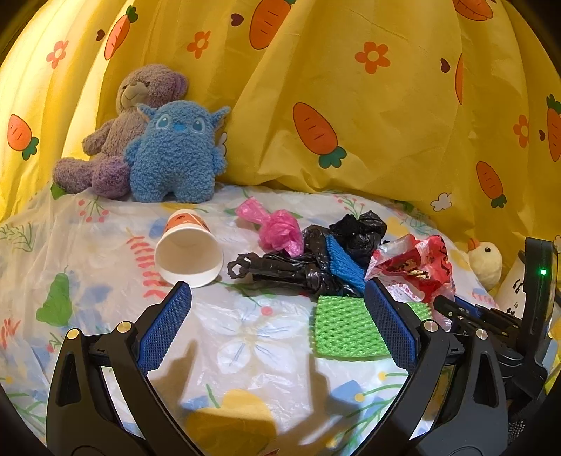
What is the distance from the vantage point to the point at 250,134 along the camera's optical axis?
0.365m

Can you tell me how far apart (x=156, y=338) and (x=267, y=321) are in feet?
0.453

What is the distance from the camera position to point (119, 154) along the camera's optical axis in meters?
0.373

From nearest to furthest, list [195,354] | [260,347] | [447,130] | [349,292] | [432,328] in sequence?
[432,328], [195,354], [260,347], [349,292], [447,130]

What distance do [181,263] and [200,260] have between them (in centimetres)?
2.1

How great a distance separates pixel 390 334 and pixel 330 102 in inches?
17.86

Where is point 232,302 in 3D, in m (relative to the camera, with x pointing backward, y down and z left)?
(-0.206, 0.082, 0.046)

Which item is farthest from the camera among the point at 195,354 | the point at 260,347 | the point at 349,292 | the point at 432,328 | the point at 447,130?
the point at 447,130

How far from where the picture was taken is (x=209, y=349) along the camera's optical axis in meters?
0.153

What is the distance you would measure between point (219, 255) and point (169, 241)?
0.054m

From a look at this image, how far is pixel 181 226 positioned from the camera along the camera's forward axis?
0.192 metres

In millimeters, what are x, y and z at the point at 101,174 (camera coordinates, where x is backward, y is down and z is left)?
(-265, -83, 302)

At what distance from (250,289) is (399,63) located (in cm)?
48.5

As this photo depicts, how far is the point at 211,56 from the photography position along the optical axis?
0.332 metres

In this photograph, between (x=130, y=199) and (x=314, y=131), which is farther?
(x=314, y=131)

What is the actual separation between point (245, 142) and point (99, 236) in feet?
0.979

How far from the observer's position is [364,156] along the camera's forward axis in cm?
42.6

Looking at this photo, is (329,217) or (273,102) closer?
(273,102)

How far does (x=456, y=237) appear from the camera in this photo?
1.643 feet

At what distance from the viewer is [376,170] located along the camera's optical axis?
0.424 metres

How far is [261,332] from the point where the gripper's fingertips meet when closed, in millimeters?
85

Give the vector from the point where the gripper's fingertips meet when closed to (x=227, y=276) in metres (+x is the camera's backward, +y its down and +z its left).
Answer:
(-0.107, 0.026, 0.057)

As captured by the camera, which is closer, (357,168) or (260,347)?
(260,347)

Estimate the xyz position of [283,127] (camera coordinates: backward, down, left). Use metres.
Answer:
(-0.408, -0.197, -0.012)

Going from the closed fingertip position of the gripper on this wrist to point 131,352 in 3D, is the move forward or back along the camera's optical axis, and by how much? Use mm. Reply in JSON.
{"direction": "back", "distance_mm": 77}

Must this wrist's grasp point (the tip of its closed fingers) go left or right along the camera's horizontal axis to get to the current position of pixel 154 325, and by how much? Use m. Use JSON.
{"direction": "left", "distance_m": 0.052}

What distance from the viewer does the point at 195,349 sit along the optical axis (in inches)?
5.89
